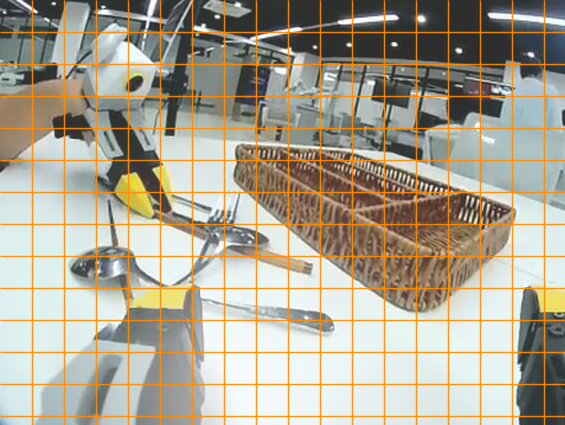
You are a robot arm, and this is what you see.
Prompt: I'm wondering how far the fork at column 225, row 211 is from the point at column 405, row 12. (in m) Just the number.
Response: 4.723

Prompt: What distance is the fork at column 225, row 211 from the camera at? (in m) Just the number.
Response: 0.322

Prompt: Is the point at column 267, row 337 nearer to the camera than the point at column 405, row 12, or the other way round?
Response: point at column 267, row 337

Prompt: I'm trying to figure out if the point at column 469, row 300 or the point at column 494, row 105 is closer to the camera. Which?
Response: point at column 469, row 300

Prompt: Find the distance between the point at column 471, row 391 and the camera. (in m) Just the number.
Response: 0.122

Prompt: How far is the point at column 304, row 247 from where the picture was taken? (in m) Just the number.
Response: 0.285

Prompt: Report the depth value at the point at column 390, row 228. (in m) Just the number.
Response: 0.288

